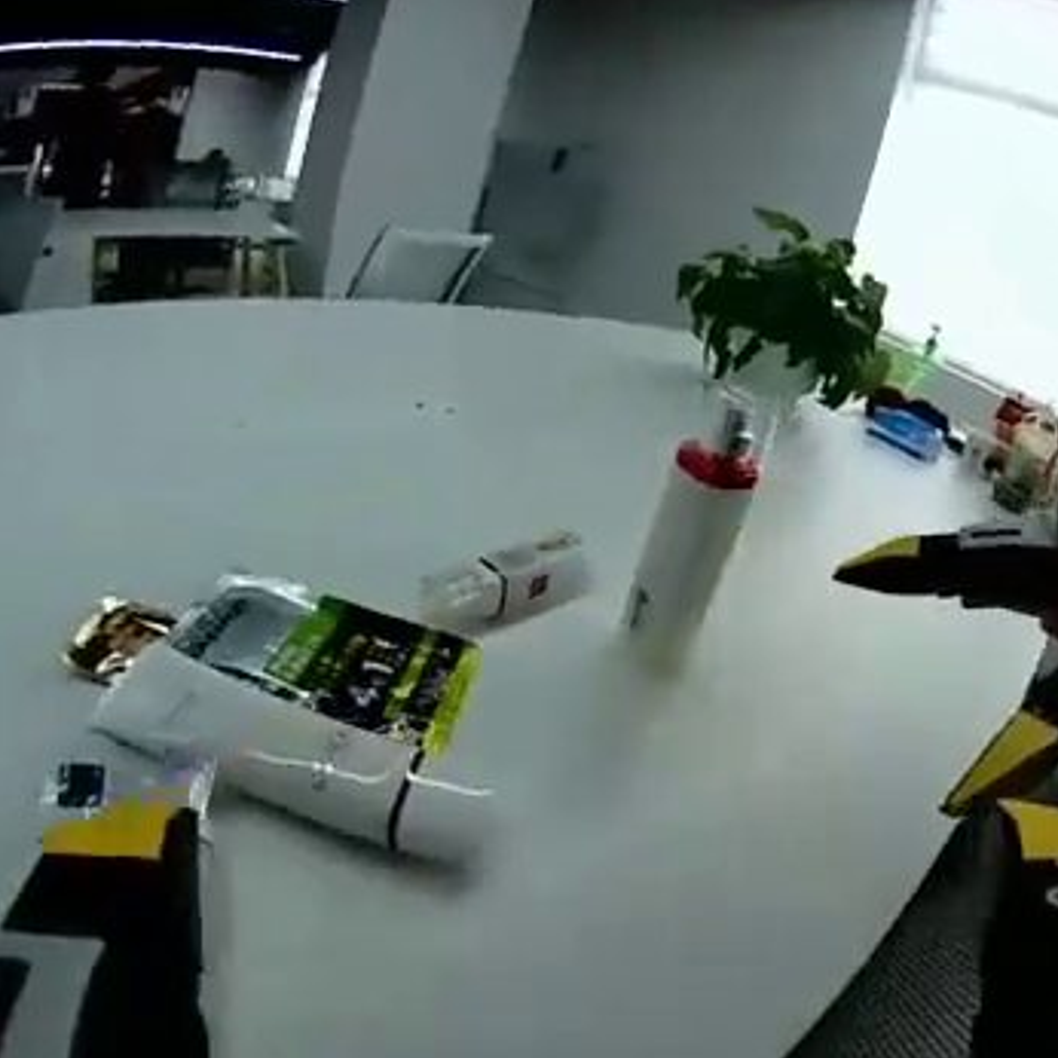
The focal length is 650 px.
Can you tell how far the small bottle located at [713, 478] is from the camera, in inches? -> approx. 12.9 inches
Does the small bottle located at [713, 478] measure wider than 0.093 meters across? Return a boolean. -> false
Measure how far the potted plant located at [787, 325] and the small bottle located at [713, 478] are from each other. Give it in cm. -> approx. 72.6 centimeters
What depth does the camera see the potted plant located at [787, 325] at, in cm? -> approx. 94.8 centimeters
